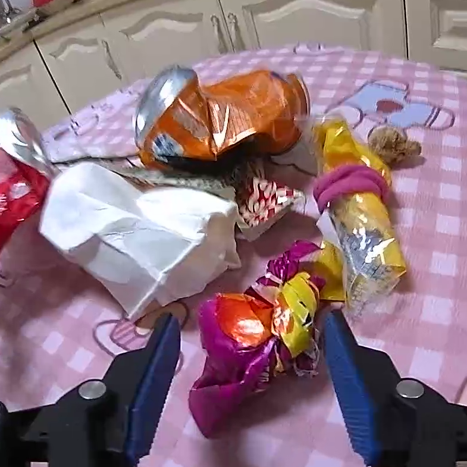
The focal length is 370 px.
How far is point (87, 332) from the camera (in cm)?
16.7
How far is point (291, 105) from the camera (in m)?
0.186
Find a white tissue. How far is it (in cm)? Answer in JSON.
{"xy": [154, 245], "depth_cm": 14.1}
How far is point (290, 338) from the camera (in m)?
0.114
